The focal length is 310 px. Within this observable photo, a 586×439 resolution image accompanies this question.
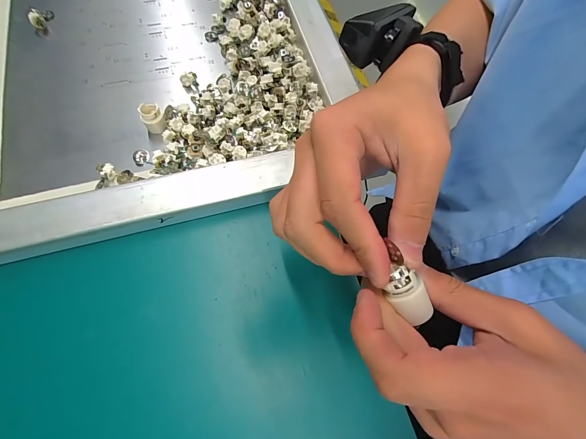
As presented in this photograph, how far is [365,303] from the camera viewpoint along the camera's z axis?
5.73 inches

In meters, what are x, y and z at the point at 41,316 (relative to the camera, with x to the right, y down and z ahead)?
(-0.203, 0.078, 0.250)

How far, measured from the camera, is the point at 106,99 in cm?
33.0

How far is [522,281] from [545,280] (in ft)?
0.051

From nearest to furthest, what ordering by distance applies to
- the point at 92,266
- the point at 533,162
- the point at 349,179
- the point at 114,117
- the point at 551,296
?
the point at 349,179 → the point at 551,296 → the point at 533,162 → the point at 92,266 → the point at 114,117

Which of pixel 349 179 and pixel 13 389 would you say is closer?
pixel 349 179

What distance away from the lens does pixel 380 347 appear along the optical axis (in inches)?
5.08

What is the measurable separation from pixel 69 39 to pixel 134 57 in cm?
8.3

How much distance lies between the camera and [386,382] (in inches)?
4.78

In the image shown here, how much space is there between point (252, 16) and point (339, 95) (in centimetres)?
14.5

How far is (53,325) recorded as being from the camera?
0.823 ft

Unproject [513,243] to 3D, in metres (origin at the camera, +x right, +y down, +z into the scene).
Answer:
(0.172, 0.018, 0.242)

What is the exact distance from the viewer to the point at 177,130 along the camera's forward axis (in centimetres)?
31.0

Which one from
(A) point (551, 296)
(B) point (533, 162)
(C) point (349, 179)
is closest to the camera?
(C) point (349, 179)

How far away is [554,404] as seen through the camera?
4.75 inches

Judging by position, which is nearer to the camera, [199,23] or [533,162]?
[533,162]

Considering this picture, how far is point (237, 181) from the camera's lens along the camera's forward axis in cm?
27.5

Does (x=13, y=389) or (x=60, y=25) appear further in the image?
(x=60, y=25)

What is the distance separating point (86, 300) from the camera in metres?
0.265

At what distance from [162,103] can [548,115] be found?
348 millimetres

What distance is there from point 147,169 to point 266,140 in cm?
11.9

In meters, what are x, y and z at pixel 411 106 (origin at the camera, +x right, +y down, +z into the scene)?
(0.063, -0.060, 0.164)

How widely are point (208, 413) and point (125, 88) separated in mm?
331
